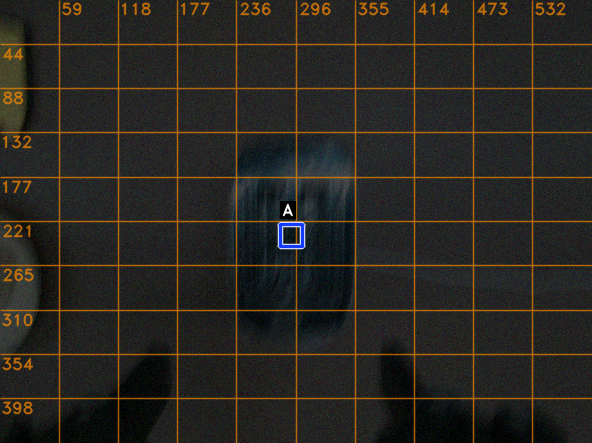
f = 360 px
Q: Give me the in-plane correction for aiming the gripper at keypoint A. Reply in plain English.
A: The move is 0.2 inches to the right and 0.5 inches up.
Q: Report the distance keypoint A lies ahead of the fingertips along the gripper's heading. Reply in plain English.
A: Close to 10.8 inches.
